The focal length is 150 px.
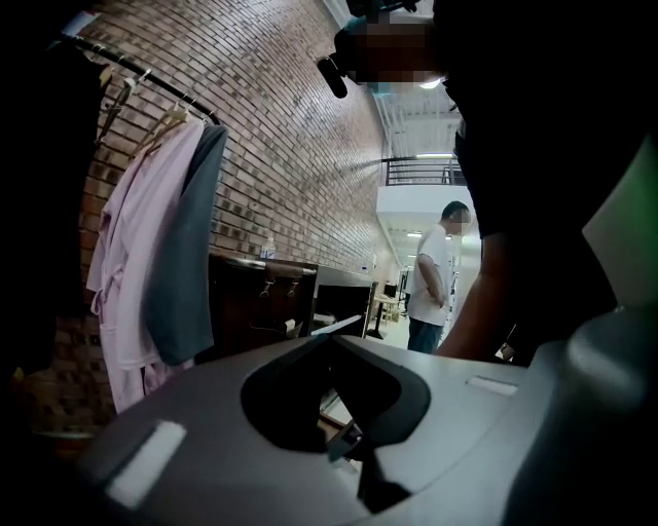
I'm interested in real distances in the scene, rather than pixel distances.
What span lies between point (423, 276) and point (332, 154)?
142.9 centimetres

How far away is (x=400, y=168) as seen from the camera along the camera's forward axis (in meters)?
3.15

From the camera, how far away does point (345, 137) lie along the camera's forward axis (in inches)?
64.05

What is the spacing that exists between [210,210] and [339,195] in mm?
1578

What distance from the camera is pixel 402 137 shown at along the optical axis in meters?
3.63

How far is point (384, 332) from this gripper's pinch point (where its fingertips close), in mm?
3808

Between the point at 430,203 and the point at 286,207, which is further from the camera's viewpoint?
the point at 430,203

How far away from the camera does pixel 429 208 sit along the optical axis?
2580 millimetres

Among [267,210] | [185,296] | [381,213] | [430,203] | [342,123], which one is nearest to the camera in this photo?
[185,296]

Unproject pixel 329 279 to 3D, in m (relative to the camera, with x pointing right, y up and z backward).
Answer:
(0.006, -0.080, -0.666)

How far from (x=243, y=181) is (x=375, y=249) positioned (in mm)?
3135

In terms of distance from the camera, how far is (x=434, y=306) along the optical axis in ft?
3.05

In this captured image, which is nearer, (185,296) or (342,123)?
(185,296)

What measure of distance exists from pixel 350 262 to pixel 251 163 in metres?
1.69

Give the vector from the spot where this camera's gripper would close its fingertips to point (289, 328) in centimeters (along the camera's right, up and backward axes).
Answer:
(-12.8, -15.4, -34.3)

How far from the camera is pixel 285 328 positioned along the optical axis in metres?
0.45

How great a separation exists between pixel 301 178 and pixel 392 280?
555.0 centimetres

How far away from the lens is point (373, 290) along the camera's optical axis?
132.1cm

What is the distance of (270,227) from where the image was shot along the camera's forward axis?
0.93 metres

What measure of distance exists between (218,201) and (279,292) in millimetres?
551

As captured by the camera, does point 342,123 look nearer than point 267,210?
No

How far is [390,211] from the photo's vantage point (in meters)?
2.96

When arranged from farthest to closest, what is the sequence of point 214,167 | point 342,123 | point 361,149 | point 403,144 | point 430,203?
point 403,144
point 430,203
point 361,149
point 342,123
point 214,167

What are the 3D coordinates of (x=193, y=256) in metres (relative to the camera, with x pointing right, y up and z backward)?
(-0.248, 0.010, -0.235)

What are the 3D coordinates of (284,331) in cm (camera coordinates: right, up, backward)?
(-13.5, -21.6, -44.6)

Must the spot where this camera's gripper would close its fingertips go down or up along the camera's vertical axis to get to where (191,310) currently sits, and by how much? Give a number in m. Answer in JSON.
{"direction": "down", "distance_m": 0.040}

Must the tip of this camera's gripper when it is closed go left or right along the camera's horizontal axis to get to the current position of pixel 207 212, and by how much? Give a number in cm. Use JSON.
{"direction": "left", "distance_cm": 24.4}
